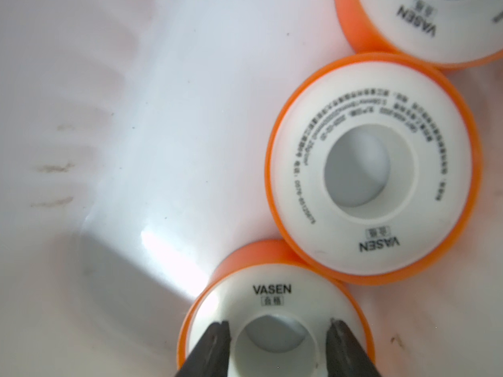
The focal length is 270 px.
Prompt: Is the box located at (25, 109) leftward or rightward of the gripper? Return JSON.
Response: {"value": "left"}

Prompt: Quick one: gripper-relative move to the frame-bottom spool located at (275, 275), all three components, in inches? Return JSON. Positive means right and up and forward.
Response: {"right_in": -0.1, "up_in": 0.7, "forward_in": 0.4}

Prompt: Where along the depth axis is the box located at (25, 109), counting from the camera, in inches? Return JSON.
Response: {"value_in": 3.5}

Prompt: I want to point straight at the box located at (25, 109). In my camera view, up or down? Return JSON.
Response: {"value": "up"}

